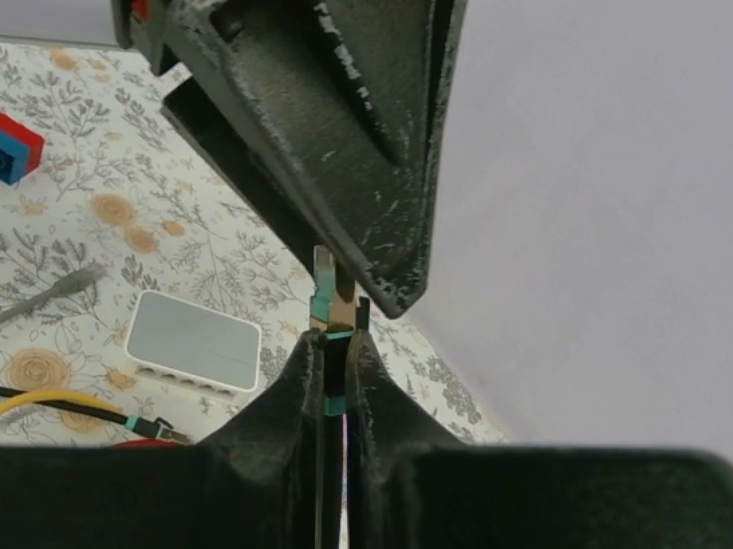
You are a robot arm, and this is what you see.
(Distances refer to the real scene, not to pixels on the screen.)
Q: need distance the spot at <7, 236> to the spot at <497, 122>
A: 43.1 centimetres.
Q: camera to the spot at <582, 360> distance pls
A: 54.8 centimetres.
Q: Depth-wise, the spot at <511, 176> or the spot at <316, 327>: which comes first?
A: The spot at <316, 327>.
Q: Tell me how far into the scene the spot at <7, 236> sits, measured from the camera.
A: 43.3 centimetres.
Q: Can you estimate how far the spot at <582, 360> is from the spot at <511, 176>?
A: 18.5 centimetres.
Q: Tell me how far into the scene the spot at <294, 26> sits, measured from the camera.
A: 11.8 centimetres.
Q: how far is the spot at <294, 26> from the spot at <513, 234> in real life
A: 46.9 centimetres.
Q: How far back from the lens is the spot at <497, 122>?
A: 54.6 centimetres.
